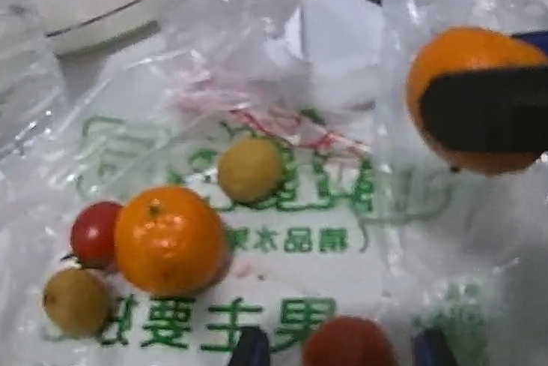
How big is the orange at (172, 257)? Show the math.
True span ≈ 3.9 cm
Edge pixels: (172, 186), (172, 297)
Span in pixels = 297 − 186 = 111 px
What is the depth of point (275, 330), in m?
0.16
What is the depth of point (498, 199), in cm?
17.8
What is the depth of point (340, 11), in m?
0.19
